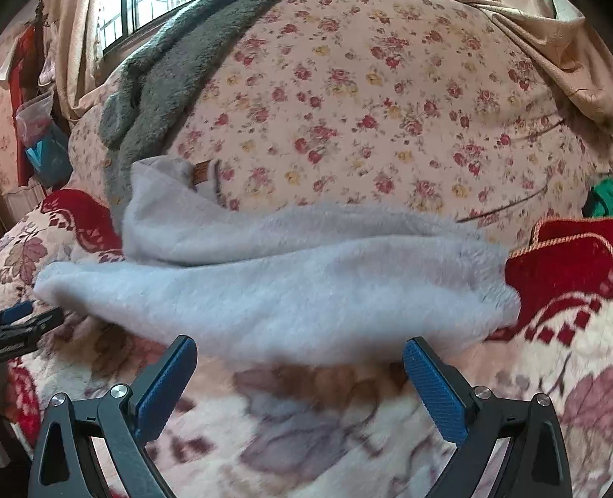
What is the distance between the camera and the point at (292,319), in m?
0.209 meters
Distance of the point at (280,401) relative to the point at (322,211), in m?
0.251 meters
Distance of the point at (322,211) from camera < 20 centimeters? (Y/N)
N
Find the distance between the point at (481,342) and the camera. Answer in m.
0.237 meters
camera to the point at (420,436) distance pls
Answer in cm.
15.3 centimeters
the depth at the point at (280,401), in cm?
18.7 centimeters
